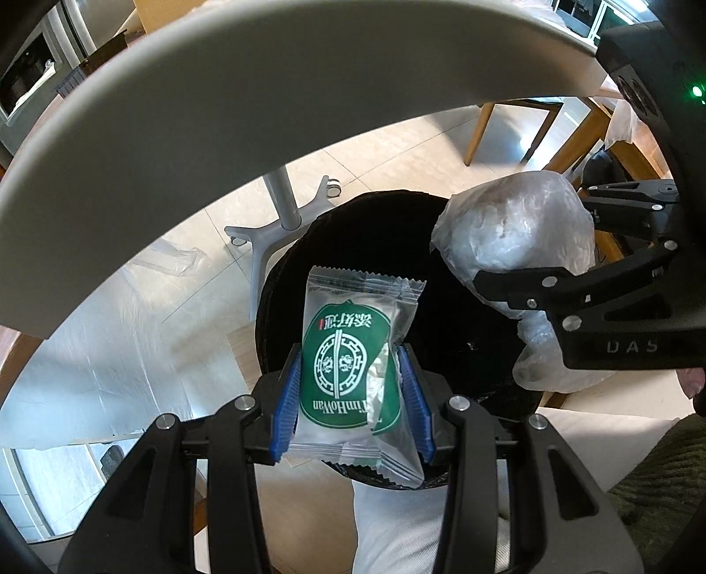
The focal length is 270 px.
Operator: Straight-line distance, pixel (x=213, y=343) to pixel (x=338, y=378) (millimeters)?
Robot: 894 mm
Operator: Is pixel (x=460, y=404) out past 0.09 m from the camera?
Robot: no
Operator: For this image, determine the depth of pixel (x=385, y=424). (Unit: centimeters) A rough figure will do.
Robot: 8 cm
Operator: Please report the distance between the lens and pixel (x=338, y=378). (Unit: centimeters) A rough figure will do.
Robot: 9 cm
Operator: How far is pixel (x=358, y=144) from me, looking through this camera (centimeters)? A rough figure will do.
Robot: 114 cm
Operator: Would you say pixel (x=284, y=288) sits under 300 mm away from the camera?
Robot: yes
